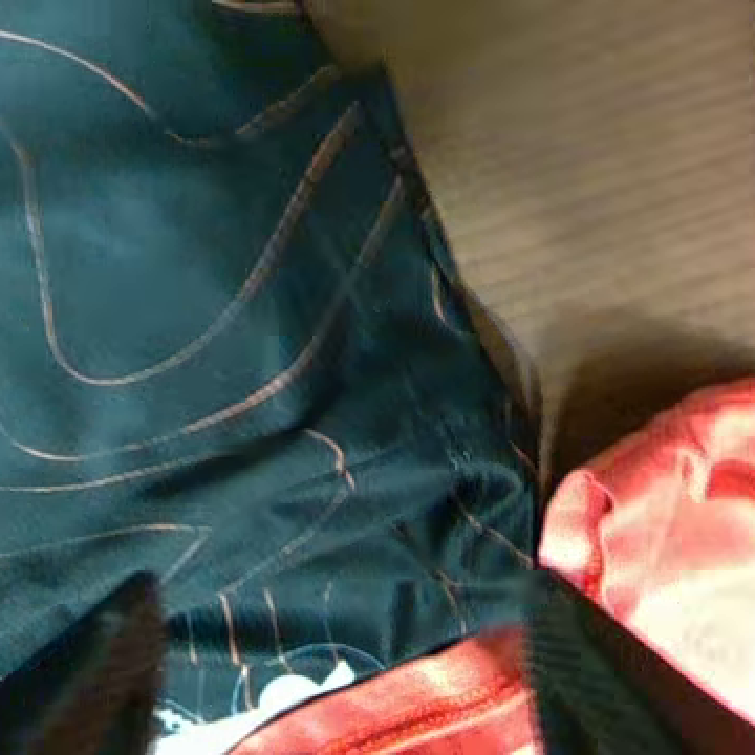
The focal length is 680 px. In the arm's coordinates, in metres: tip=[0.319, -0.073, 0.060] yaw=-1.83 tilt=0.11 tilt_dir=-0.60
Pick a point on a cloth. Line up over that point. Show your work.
Cloth: pixel (78, 359)
Going straight down, the gripper lands at: (331, 446)
Error right in the picture ≈ -0.057 m
Error up in the picture ≈ 0.018 m
Picture right, in the arm's axes = (cos(yaw), sin(yaw)) = (cos(-1.83), sin(-1.83)) = (-0.256, -0.967)
Picture up, in the arm's axes = (-sin(yaw), cos(yaw)) = (0.967, -0.256)
Move = error right * picture right + error up * picture up = -0.057 * (-0.256, -0.967) + 0.018 * (0.967, -0.256) = (0.032, 0.051) m
Target = tip + move = (0.319, -0.073) + (0.032, 0.051) = (0.351, -0.022) m
Distance to move = sqrt(0.032^2 + 0.051^2) = 0.060 m
Lined up to begin with (within 0.02 m)? 0.060 >= 0.02, so no
